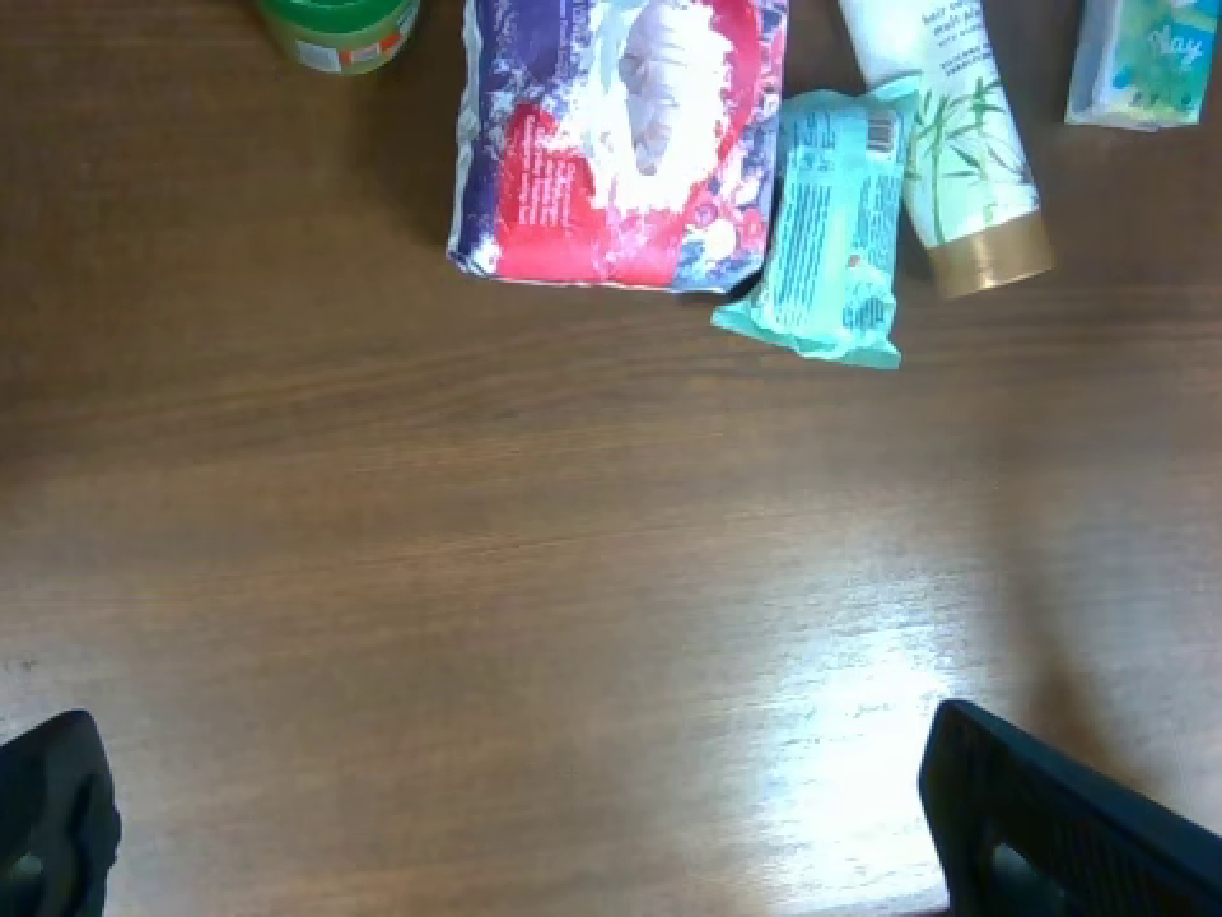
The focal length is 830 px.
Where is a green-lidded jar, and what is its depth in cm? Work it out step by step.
Position in the image: (342, 36)
Opposite edges: (276, 38), (406, 38)
Size in pixels = 406 - 276 = 130 px
Real size: about 5.0 cm
Distance = focal length * real size / size in pixels = 830 * 5.0 / 130 = 31.9 cm
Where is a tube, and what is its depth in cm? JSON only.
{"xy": [953, 54], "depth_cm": 34.7}
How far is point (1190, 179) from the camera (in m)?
0.41
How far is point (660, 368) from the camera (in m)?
0.40
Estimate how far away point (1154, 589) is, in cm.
45.3
